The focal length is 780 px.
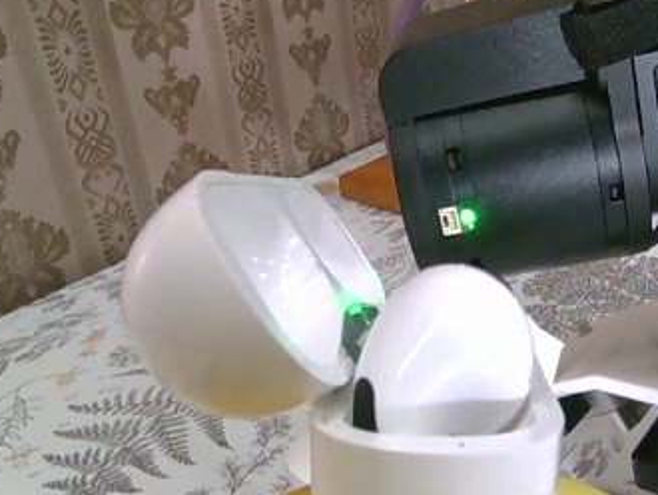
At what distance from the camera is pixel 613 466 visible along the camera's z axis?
1.060ft

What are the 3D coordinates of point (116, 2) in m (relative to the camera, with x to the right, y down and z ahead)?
(-0.143, -0.167, 0.548)

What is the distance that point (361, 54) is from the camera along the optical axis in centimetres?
72.5

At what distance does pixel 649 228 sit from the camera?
0.178m

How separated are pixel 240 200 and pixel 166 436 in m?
0.343

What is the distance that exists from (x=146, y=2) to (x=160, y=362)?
544 millimetres

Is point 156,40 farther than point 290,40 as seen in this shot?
No

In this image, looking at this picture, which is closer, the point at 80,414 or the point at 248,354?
the point at 248,354

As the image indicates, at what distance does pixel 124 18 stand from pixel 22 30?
0.071m

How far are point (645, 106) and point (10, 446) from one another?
34.8cm

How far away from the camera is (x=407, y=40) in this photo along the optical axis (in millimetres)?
182

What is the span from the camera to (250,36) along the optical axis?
0.631 meters

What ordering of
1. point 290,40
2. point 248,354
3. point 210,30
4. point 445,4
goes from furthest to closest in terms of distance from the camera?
point 445,4 > point 290,40 > point 210,30 > point 248,354

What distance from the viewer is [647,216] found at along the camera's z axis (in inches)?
6.91

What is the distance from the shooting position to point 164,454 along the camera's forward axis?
376 mm

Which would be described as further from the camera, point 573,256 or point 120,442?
point 120,442

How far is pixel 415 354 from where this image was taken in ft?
0.205

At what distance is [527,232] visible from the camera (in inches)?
7.17

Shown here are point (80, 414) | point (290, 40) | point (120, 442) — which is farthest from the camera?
point (290, 40)

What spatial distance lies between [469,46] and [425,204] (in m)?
0.038

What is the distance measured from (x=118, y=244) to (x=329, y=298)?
0.537 m

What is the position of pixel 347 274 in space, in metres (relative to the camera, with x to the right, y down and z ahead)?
(0.002, 0.003, 0.077)

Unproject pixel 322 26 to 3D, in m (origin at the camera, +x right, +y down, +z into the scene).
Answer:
(-0.005, -0.192, 0.682)
